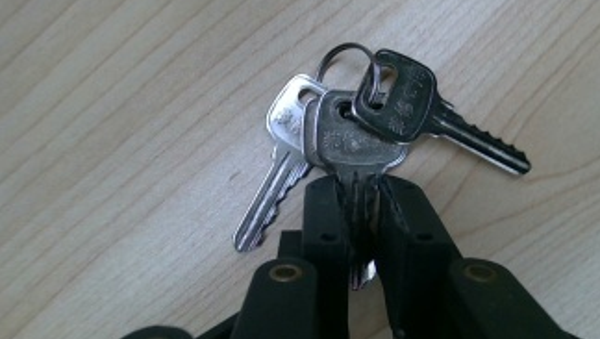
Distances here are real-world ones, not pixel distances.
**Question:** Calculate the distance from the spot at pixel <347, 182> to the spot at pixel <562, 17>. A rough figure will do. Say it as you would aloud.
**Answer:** Eight centimetres.

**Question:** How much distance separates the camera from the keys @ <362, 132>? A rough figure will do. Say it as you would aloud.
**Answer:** Nine centimetres.

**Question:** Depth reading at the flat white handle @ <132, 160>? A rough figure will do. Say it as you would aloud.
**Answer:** No flat white handle in this image.

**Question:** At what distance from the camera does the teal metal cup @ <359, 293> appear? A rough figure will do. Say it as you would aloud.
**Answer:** Can't see any teal metal cup.

